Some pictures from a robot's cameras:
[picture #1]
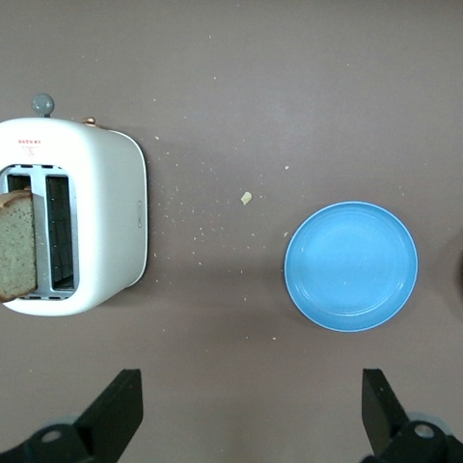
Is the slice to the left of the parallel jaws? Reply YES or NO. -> YES
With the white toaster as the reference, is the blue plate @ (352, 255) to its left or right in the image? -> right
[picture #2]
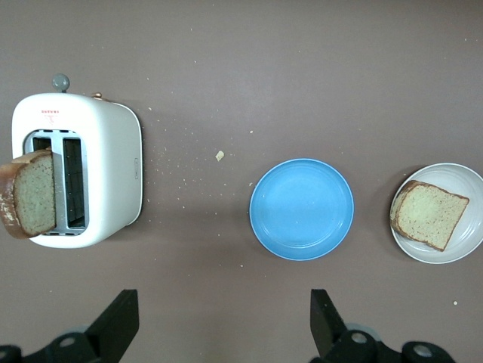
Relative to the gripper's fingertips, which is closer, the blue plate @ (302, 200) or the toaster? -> the toaster
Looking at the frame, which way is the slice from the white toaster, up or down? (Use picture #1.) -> down
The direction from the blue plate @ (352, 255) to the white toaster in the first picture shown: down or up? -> up
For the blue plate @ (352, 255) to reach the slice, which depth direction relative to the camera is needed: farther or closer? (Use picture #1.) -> closer
